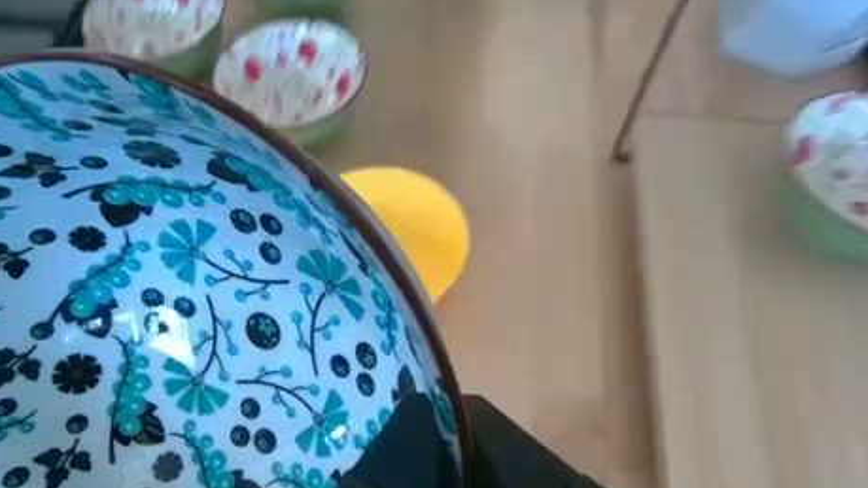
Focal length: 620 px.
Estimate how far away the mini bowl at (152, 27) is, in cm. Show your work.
Physical size ≈ 11.6 cm
Opposite edges: (84, 34), (220, 34)
Size in the image = 220 - 84 = 136 px
Depth = focal length * physical size / size in the image = 620 * 11.6 / 136 = 52.9 cm
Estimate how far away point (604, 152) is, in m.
0.520
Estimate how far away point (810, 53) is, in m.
0.462
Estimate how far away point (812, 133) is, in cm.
44.9
